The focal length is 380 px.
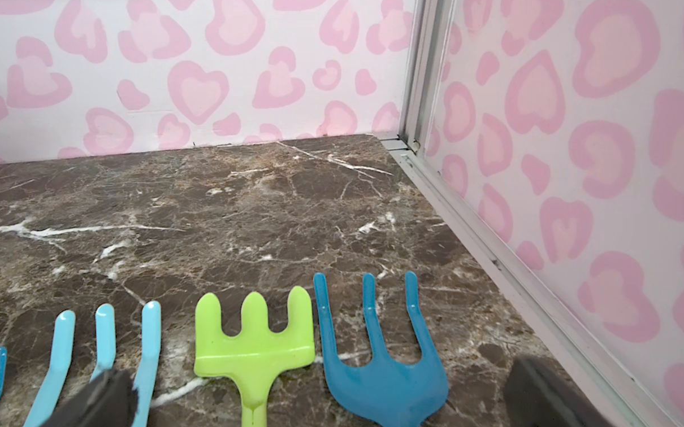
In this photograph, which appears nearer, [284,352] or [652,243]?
[284,352]

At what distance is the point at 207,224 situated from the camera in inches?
13.42

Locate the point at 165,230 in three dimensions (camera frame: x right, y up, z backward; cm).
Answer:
(-15.8, -1.3, -32.9)

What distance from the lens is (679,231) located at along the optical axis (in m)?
0.280

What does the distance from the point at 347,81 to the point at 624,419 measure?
1.349ft

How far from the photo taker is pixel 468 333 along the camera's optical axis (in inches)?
10.82

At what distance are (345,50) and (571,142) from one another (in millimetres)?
278

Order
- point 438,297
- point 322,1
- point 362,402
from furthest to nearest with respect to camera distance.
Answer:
point 322,1, point 438,297, point 362,402

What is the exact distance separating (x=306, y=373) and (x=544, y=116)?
30.4cm

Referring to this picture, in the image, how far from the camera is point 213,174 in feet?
1.340

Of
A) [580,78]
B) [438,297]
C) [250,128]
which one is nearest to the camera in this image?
[438,297]

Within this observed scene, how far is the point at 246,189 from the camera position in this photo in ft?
1.277

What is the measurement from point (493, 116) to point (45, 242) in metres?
0.454

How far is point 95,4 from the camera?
37.4 centimetres

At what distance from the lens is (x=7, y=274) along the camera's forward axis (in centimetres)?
27.6

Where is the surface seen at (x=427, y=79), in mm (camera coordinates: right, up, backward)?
(113, 171, -510)

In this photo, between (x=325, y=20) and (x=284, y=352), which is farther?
(x=325, y=20)

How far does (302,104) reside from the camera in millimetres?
504

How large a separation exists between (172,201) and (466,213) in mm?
314

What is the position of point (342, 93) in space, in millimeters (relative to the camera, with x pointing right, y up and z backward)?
(-1, 156, -513)

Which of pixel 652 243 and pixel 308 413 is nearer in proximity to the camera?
pixel 308 413

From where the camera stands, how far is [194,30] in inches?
16.40

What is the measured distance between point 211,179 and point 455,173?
309mm
